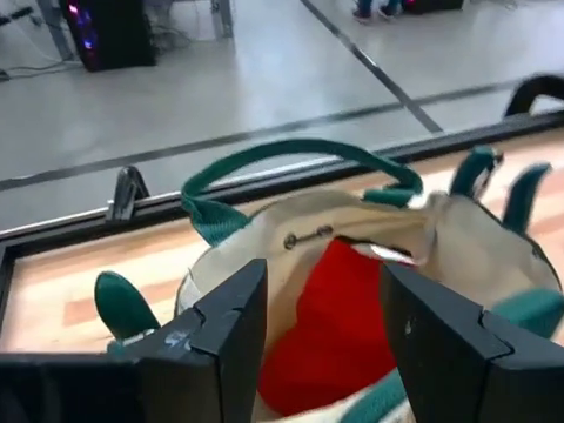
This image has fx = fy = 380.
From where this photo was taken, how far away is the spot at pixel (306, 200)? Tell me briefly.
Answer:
Its depth is about 22.4 centimetres.
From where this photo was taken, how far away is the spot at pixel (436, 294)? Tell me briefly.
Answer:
Its depth is about 7.9 centimetres.
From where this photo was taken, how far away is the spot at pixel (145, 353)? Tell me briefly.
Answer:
Its depth is about 5.7 centimetres.
